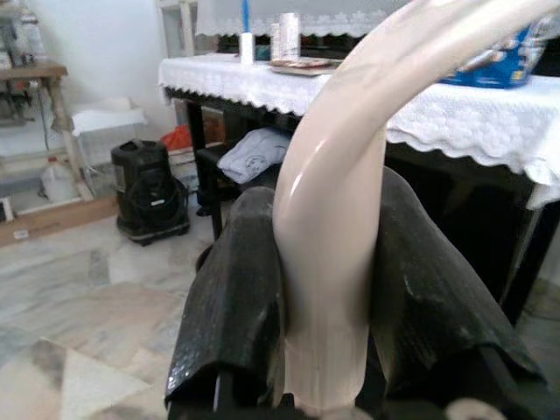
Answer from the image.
(1) Using depth, how far is the spot at (11, 328) from the curved cream dustpan handle located at (349, 165)?
Solution: roughly 1.411 metres
(2) Which one's nearer, the spot at (243, 92) or the curved cream dustpan handle located at (349, 165)?
Solution: the curved cream dustpan handle located at (349, 165)
(3) So how far away from us is the spot at (486, 113) in this picture?
Solution: roughly 0.581 metres
